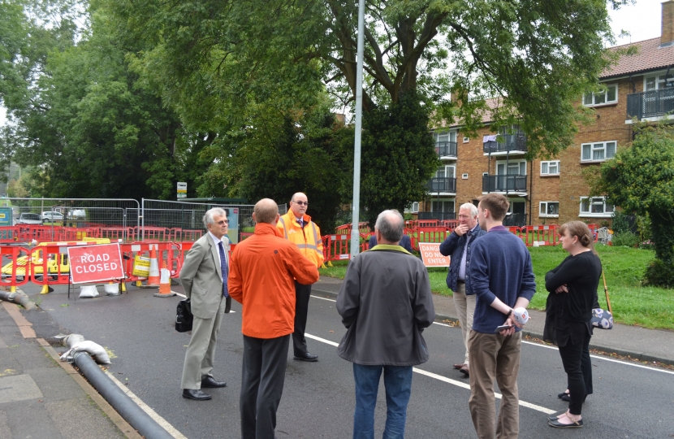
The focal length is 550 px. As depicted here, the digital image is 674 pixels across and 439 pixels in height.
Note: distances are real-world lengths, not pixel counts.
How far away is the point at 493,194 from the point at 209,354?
3412mm

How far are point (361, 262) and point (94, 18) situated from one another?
119 feet

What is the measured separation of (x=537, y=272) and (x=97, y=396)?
47.4 feet

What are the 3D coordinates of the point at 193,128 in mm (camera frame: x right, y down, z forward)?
(-5142, -3278, 19672)

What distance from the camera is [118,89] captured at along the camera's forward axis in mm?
32469

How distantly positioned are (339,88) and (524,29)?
9.08 m

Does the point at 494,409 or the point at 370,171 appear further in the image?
the point at 370,171

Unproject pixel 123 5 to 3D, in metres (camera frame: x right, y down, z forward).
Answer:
(-6.09, -6.11, 15.66)

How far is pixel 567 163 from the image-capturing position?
3375 centimetres

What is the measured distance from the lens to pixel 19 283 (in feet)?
42.1

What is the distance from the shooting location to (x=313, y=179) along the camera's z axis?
2242 cm

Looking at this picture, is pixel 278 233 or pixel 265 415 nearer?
pixel 265 415

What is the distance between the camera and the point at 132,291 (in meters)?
13.1

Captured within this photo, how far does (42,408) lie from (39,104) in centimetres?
3855

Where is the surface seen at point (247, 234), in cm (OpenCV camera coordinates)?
(-333, 56, 2033)

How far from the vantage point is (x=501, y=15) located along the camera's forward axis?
46.0ft

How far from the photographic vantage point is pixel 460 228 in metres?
5.80

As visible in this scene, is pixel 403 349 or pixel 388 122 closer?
pixel 403 349

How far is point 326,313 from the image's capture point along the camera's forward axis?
1081 centimetres

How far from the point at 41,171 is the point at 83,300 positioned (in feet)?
116

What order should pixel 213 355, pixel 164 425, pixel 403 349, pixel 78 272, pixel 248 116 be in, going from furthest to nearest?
pixel 248 116 > pixel 78 272 > pixel 213 355 > pixel 164 425 > pixel 403 349

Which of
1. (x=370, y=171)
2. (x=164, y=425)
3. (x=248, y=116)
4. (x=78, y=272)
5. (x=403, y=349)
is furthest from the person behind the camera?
(x=248, y=116)

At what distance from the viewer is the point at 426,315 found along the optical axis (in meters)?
3.73
